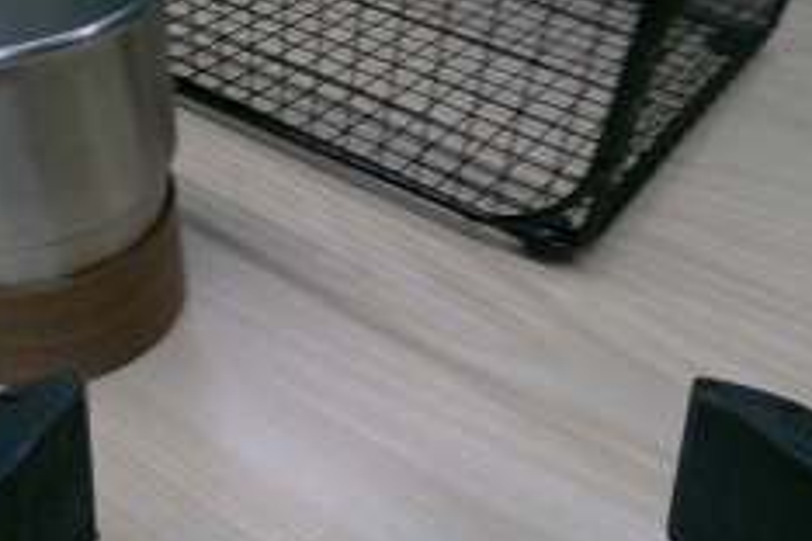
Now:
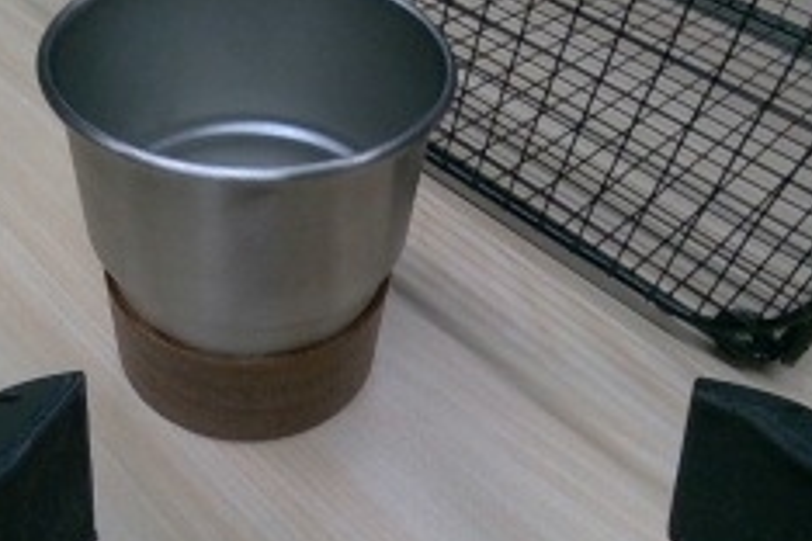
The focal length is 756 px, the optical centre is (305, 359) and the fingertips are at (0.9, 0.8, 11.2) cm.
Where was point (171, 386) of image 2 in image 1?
out of view
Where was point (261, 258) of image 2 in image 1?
[14, 159]
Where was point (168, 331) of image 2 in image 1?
out of view
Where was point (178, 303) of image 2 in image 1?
out of view
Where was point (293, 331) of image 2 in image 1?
[70, 247]
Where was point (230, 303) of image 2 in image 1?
out of view
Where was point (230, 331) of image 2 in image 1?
[2, 254]
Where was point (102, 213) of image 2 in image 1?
out of view
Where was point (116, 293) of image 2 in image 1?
out of view
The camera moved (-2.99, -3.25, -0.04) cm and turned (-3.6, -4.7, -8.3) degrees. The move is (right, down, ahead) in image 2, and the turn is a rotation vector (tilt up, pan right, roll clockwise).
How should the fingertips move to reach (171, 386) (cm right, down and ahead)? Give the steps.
Same point in image 1: out of view, so can't triangulate
Depth by eye ≈ 17.5 cm
Right of the camera = (x - centre x) * depth / focal length = (171 - 305) * 17.5 / 756 = -3.1 cm
Down from the camera = (y - centre y) * depth / focal length = (386 - 359) * 17.5 / 756 = 0.6 cm
From the fingertips = (right, down, depth) - fingertips = (-3.1, 0.6, 17.5) - (0.9, 0.8, 11.2) = (-4.0, -0.2, 6.3) cm
Between the fingers? no
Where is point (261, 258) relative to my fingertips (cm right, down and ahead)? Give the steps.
Same point in image 1: (14, 159)
Lens distortion: small
Without the rotation = (14, 159) rotated by (3.6, 4.7, 8.3) degrees = (113, 78)
Parallax in y = 78 - 258 = -180 px
Pixels from centre = 78 - 359 = -281 px
Depth = (focal length * move down - pixels from centre * move ahead) / parallax = (756 * (-3.25) - (-281) * (-0.04)) / (-180) = (-2457 - 11.24) / (-180) = -2468.24 / (-180) = 13.7 cm
Right of the camera = (x - centre x) * depth / focal length = (261 - 305) * 13.7 / 756 = -0.8 cm
Down from the camera = (y - centre y) * depth / focal length = (258 - 359) * 13.7 / 756 = -1.8 cm
From the fingertips = (right, down, depth) - fingertips = (-0.8, -1.8, 13.7) - (0.9, 0.8, 11.2) = (-1.7, -2.6, 2.5) cm
Between the fingers? no
